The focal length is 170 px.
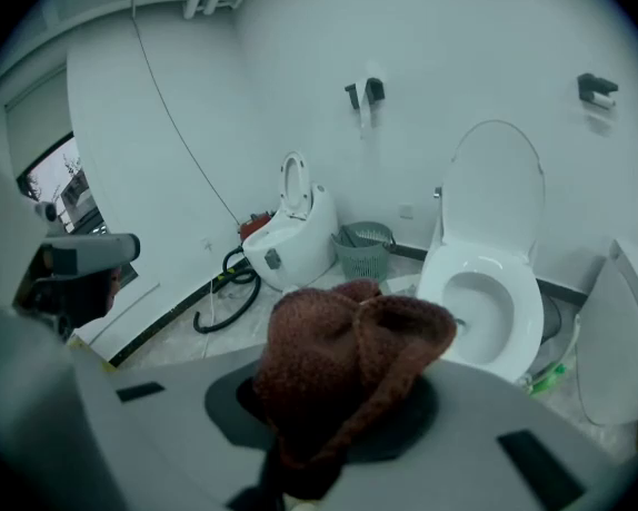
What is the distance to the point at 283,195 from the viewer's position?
116.1 cm

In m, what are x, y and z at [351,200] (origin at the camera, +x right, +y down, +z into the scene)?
(0.248, -0.413, 1.222)

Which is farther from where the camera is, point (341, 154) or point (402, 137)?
point (341, 154)

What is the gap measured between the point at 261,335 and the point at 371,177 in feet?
3.928

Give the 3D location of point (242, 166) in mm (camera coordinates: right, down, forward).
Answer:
(-689, -801, 1340)

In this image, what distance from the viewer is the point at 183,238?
1.176m

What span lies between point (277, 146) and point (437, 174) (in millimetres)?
1360

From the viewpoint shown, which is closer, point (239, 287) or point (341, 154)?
point (341, 154)

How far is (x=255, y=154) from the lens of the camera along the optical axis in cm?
137.3

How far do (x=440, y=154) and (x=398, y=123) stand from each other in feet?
0.909

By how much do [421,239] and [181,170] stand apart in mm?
1845

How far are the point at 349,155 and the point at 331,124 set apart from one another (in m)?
0.247

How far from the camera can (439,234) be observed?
568mm

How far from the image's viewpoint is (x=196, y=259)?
1286mm

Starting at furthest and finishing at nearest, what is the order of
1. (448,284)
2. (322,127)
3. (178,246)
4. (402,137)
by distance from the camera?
(178,246)
(322,127)
(402,137)
(448,284)

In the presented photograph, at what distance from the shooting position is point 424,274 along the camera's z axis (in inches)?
16.88

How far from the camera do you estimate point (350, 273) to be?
3.319 ft

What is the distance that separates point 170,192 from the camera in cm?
101.5

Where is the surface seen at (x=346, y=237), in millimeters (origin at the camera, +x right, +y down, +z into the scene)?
(183, -119, 1110)

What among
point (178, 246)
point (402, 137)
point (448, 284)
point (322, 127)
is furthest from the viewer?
point (178, 246)

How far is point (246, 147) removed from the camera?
1.305 m

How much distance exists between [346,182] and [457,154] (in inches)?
32.20

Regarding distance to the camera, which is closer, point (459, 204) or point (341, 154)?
point (459, 204)
